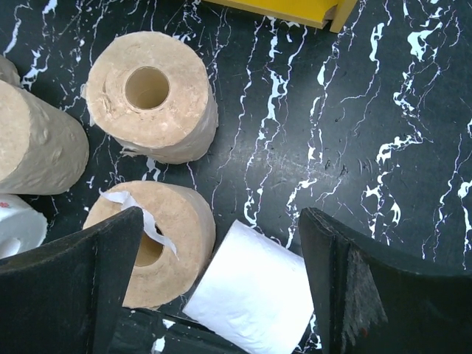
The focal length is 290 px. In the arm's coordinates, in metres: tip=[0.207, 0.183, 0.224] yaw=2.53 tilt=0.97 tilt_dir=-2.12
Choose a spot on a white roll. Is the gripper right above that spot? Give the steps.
White roll: pixel (23, 225)
Spot straight below the gripper: (239, 208)
Offset right in the picture ≈ -0.233 m
Offset up in the picture ≈ -0.020 m
Picture right, in the arm's axes = (cos(yaw), sin(yaw)) = (cos(2.53), sin(2.53)) = (-0.819, 0.574)
Picture up, in the arm's axes = (-sin(yaw), cos(yaw)) = (-0.574, -0.819)
Move = offset right × picture right + offset up × picture up = -0.233 × (-0.819, 0.574) + (-0.020) × (-0.574, -0.819) = (0.202, -0.117) m
Goal = tip + move = (0.207, 0.183) + (0.202, -0.117) = (0.409, 0.066) m
Distance to move = √(0.202² + (-0.117)²) = 0.233 m
Lined up (within 0.02 m)? 0.233 ≥ 0.02, so no
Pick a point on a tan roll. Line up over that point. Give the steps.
Tan roll: pixel (148, 95)
Spot straight below the gripper: (239, 208)
Offset right in the picture ≈ -0.088 m
Offset up in the picture ≈ 0.112 m
Picture right, in the arm's axes = (cos(yaw), sin(yaw)) = (cos(2.53), sin(2.53)) = (-0.819, 0.574)
Picture up, in the arm's axes = (-sin(yaw), cos(yaw)) = (-0.574, -0.819)
Move = offset right × picture right + offset up × picture up = -0.088 × (-0.819, 0.574) + 0.112 × (-0.574, -0.819) = (0.008, -0.142) m
Goal = tip + move = (0.207, 0.183) + (0.008, -0.142) = (0.215, 0.041) m
Distance to move = √(0.008² + (-0.142)²) = 0.142 m
Lined up already (within 0.02 m)? 0.142 ≥ 0.02, so no
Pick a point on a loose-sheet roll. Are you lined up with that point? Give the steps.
Loose-sheet roll: pixel (251, 298)
Spot straight below the gripper: (239, 208)
Offset right in the picture ≈ 0.015 m
Offset up in the picture ≈ -0.077 m
Picture right, in the arm's axes = (cos(yaw), sin(yaw)) = (cos(2.53), sin(2.53)) = (-0.819, 0.574)
Picture up, in the arm's axes = (-sin(yaw), cos(yaw)) = (-0.574, -0.819)
Move = offset right × picture right + offset up × picture up = 0.015 × (-0.819, 0.574) + (-0.077) × (-0.574, -0.819) = (0.032, 0.072) m
Goal = tip + move = (0.207, 0.183) + (0.032, 0.072) = (0.239, 0.255) m
Distance to move = √(0.032² + 0.072²) = 0.079 m
Lined up (within 0.02 m)? 0.079 ≥ 0.02, so no
